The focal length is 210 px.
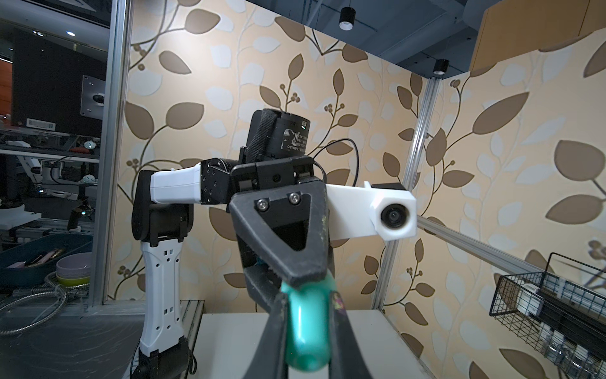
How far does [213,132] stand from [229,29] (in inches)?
11.86

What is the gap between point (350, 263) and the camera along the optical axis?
3.095 feet

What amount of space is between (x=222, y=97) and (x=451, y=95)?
0.840 metres

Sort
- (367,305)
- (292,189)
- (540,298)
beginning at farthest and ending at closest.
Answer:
(367,305), (540,298), (292,189)

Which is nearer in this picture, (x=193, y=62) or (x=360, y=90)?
(x=193, y=62)

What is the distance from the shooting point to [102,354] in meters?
0.560

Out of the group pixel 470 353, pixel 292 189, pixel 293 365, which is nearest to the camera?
pixel 293 365

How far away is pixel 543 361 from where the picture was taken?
474mm

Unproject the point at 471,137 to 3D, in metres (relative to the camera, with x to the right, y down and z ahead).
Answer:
(0.569, -0.163, 0.703)

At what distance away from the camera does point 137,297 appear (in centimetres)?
74.6

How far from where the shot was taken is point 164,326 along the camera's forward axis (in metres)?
0.434

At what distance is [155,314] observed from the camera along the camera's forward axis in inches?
16.76

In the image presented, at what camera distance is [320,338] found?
0.230ft

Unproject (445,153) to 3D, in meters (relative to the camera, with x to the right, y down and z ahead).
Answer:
(0.539, -0.129, 0.792)

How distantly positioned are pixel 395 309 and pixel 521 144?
71.8cm

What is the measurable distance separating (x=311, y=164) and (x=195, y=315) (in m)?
0.777

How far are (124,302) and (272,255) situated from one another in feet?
2.959

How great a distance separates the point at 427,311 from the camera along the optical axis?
767mm

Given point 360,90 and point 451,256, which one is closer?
point 451,256

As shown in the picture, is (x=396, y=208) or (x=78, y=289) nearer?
(x=396, y=208)

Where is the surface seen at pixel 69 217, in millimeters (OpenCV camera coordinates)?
(-1141, 128, 1070)

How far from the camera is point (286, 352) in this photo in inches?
2.62

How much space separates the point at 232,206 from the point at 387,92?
0.877m
